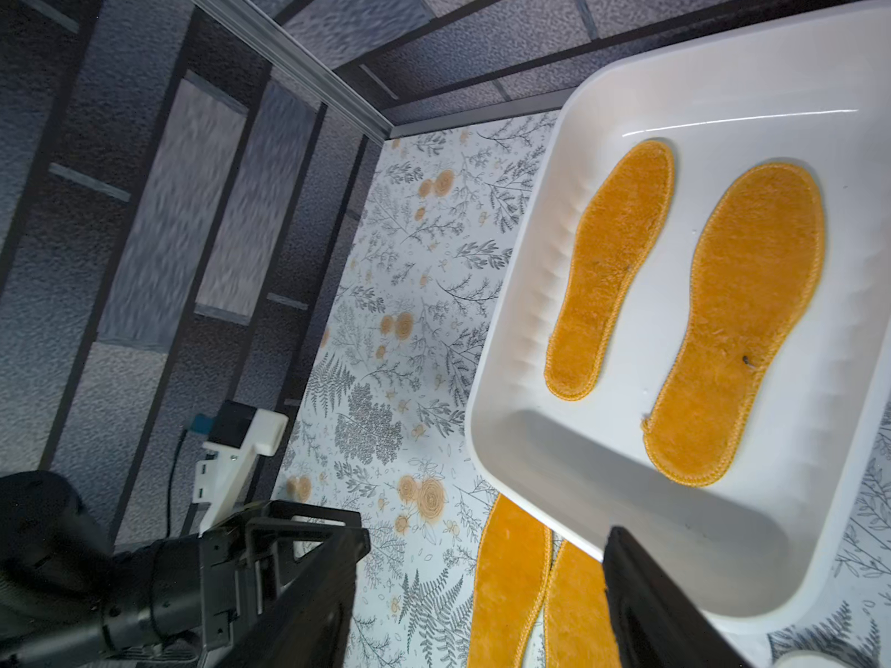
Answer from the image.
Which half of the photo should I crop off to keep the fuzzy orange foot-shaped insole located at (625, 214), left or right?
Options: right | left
left
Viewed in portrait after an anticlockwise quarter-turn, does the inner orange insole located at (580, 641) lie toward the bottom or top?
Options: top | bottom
top
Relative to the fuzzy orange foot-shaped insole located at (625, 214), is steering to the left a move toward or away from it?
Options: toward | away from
away from
